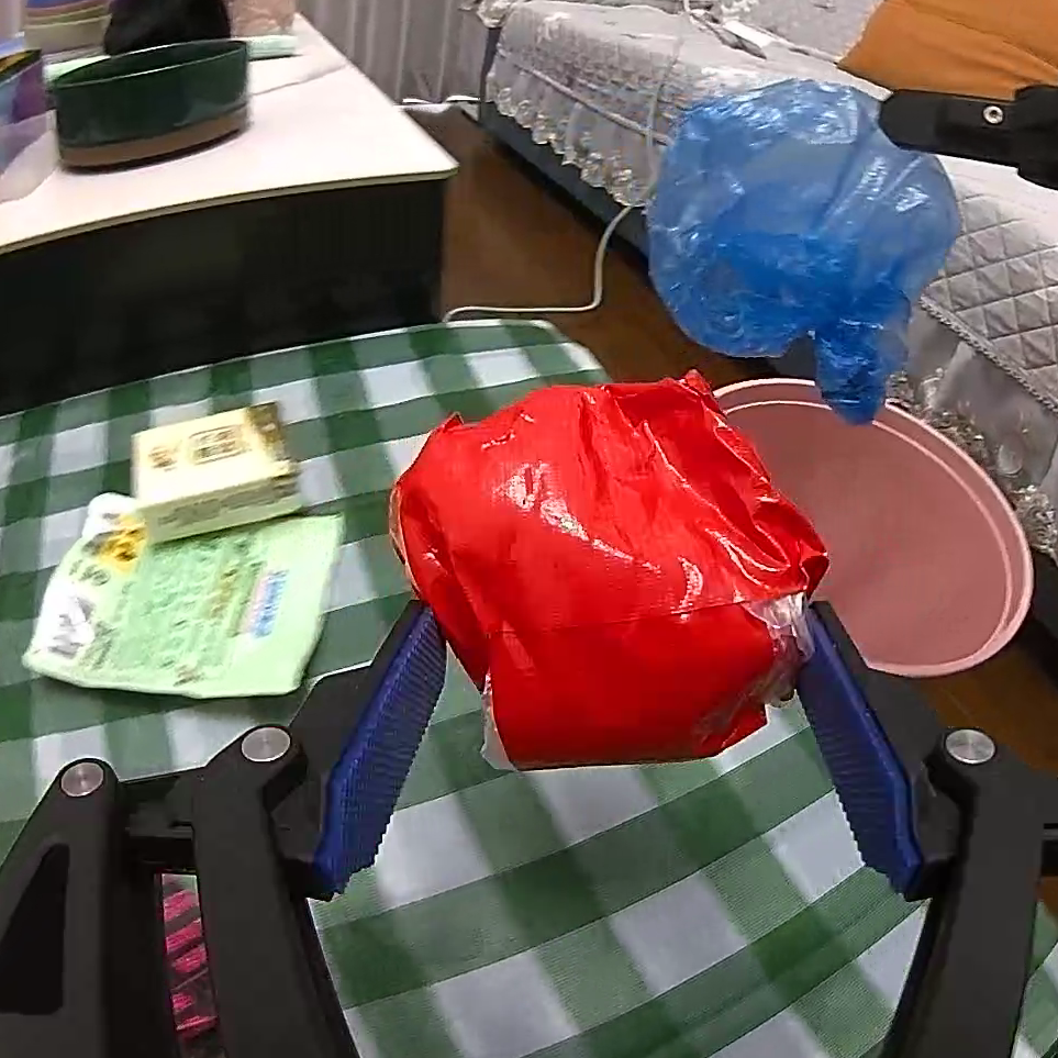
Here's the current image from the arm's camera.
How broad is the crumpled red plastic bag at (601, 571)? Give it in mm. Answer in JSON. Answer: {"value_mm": 61}
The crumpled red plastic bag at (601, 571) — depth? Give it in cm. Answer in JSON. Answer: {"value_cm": 10.3}
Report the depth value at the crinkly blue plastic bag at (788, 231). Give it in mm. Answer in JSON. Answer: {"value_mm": 174}
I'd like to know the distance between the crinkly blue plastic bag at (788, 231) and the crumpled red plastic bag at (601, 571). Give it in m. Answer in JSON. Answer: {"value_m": 0.116}
